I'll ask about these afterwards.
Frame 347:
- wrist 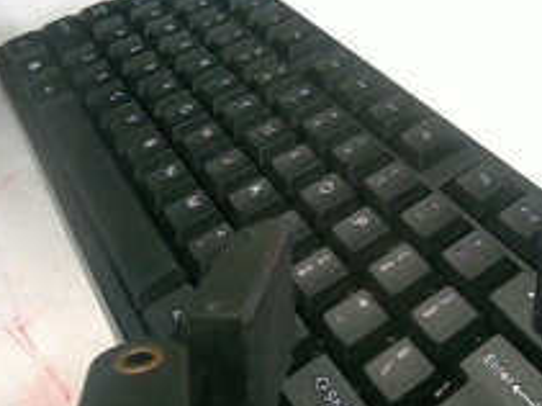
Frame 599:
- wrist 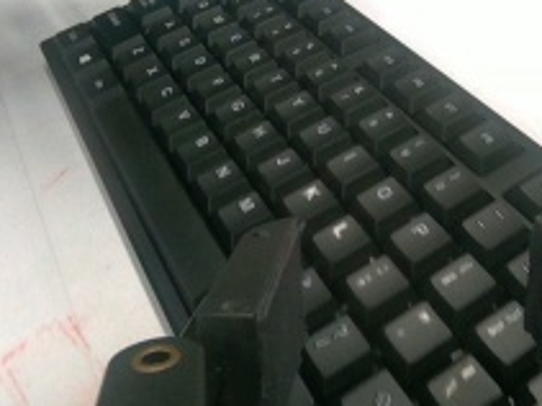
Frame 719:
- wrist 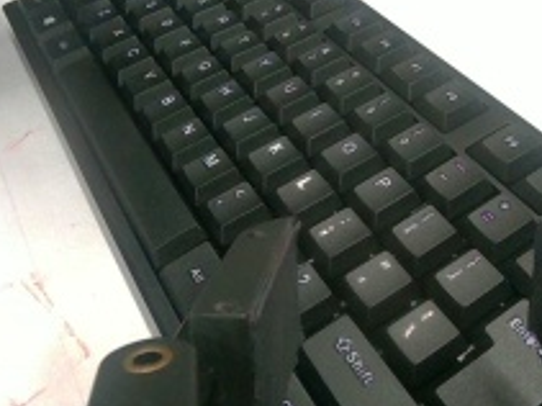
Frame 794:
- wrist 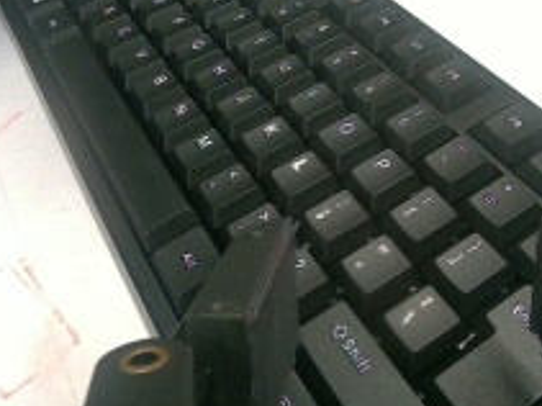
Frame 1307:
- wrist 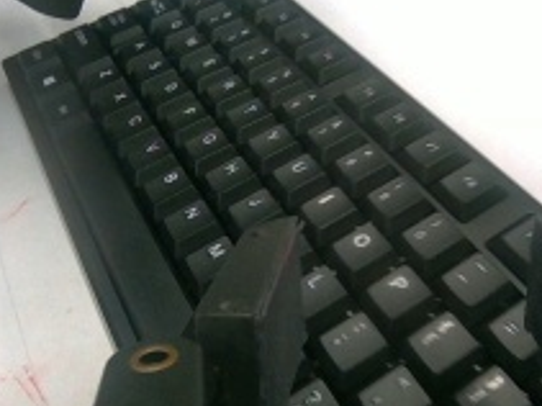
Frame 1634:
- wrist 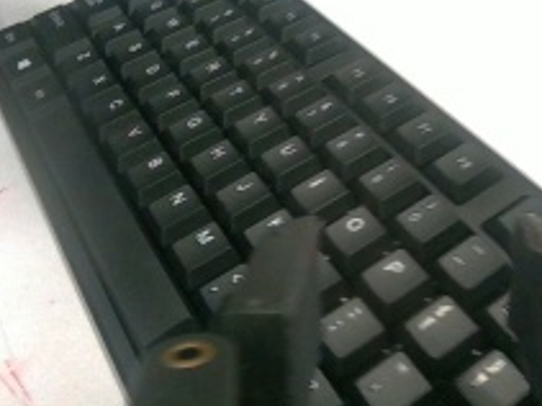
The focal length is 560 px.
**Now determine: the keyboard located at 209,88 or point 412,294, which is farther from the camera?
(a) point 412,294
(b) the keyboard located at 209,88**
(b) the keyboard located at 209,88

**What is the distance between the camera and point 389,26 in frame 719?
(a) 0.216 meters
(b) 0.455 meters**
(a) 0.216 meters

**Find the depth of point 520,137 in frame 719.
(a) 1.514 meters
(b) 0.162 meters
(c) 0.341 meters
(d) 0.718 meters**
(b) 0.162 meters

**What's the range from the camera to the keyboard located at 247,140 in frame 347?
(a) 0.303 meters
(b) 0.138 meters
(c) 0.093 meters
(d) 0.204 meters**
(d) 0.204 meters

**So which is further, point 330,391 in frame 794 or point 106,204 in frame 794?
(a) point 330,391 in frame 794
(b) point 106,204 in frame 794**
(b) point 106,204 in frame 794

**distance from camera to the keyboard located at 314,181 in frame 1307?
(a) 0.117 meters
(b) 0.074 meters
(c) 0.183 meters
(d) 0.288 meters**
(c) 0.183 meters

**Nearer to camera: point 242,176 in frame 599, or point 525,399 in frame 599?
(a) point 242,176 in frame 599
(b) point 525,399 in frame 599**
(b) point 525,399 in frame 599

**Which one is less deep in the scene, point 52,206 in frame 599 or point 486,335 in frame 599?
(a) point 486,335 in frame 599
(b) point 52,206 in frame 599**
(a) point 486,335 in frame 599

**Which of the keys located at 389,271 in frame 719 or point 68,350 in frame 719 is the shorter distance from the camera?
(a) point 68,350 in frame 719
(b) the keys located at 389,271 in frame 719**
(b) the keys located at 389,271 in frame 719

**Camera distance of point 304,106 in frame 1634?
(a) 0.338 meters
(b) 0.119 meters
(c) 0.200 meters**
(c) 0.200 meters

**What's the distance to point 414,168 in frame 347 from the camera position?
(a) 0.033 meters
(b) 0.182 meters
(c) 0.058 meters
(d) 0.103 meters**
(b) 0.182 meters

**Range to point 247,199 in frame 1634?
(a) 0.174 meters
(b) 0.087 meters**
(a) 0.174 meters

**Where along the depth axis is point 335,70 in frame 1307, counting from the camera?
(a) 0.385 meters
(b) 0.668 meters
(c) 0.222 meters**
(c) 0.222 meters

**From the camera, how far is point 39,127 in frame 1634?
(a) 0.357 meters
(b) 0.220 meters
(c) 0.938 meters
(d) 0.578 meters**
(b) 0.220 meters

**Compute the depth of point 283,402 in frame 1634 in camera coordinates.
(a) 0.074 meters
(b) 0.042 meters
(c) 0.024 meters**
(a) 0.074 meters

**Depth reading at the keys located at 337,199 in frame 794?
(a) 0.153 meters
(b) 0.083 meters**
(a) 0.153 meters

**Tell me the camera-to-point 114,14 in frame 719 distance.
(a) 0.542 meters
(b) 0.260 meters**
(b) 0.260 meters

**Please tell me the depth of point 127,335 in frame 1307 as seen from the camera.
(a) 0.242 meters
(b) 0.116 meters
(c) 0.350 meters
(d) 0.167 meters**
(d) 0.167 meters

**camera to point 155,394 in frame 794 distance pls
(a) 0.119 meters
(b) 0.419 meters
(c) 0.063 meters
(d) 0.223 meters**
(c) 0.063 meters

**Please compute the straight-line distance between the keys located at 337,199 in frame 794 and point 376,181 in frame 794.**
0.012 meters.

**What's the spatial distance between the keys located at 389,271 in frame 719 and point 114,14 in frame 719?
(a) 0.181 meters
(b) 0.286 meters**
(a) 0.181 meters

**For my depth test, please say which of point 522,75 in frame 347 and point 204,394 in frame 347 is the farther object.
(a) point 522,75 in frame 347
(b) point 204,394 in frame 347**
(a) point 522,75 in frame 347

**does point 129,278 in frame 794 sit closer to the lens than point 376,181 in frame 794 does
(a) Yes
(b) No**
(b) No

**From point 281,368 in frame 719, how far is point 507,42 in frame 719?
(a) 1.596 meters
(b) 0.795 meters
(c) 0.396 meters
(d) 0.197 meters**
(d) 0.197 meters

